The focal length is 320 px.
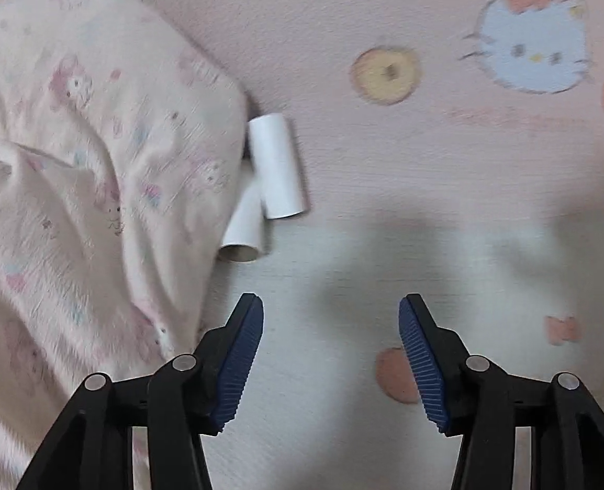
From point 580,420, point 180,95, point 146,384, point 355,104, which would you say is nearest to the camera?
point 580,420

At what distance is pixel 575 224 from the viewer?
0.996 ft

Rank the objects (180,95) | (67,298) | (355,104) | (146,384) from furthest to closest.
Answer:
1. (355,104)
2. (180,95)
3. (67,298)
4. (146,384)

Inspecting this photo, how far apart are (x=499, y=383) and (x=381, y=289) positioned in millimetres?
239

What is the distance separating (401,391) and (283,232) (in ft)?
0.633

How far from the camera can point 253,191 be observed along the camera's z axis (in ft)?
0.955

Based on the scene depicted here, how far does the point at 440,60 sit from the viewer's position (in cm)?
25.7

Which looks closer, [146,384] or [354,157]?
[146,384]

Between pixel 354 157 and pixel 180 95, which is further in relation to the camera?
pixel 354 157

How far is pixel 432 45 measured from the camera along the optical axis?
250mm

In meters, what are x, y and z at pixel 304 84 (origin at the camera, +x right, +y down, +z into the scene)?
(-0.001, -0.156, 0.286)

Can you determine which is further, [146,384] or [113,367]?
[113,367]

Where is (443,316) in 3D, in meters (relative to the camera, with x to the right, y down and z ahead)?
(0.133, 0.071, 0.283)

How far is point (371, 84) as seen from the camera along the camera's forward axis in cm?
28.5

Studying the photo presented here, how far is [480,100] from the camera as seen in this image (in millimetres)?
270

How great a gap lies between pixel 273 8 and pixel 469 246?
0.326 meters

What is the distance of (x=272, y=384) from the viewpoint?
0.254m

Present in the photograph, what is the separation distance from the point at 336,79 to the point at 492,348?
30.9 cm

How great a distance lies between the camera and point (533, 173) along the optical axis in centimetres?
30.2

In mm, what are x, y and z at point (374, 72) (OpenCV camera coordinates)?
(68, -168, 277)

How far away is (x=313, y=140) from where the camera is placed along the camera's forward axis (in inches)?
12.24

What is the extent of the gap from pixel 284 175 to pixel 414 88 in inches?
6.21

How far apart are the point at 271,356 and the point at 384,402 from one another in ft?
0.341
